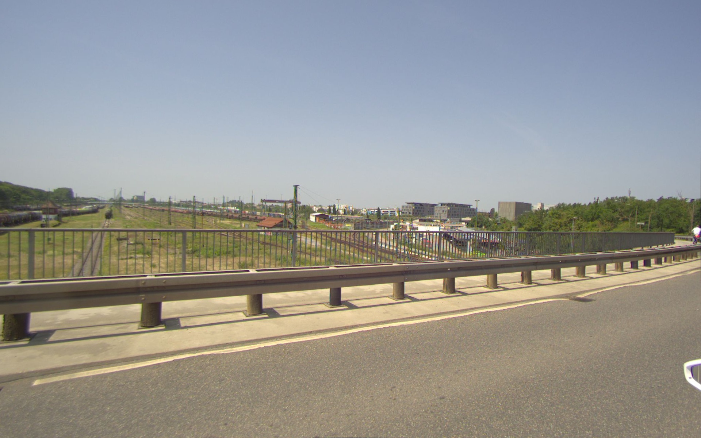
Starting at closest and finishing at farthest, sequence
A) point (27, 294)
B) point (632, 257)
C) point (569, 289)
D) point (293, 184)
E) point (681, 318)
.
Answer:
point (681, 318) → point (569, 289) → point (632, 257) → point (27, 294) → point (293, 184)

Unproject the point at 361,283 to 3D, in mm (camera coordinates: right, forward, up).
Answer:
(135, 5870, -962)

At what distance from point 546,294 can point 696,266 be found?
10600 mm

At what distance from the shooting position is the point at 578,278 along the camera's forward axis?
31.0 ft

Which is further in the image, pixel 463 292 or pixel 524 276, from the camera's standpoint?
pixel 524 276

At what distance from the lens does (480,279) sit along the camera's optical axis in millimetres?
8585

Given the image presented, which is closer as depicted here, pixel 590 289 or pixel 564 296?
pixel 564 296

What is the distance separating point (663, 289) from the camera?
8733mm

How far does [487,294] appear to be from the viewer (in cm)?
724

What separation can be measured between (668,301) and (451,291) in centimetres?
453

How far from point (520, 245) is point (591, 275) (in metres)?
3.41

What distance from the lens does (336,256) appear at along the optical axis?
77.9 m

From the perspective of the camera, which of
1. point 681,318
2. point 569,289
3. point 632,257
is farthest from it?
point 632,257

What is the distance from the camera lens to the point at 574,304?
22.6 ft

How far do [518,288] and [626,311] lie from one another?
6.40 feet

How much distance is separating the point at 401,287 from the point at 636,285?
680 cm

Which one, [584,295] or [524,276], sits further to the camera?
[524,276]

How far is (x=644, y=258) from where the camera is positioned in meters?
14.6

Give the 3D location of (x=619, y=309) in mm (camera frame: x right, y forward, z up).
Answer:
(4844, 6553, -1536)

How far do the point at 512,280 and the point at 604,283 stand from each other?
9.15ft

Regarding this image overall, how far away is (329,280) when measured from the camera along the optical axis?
5498 millimetres

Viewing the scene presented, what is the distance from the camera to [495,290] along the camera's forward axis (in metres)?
7.56

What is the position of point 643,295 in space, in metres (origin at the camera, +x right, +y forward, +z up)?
(6.39, 7.90, -1.56)
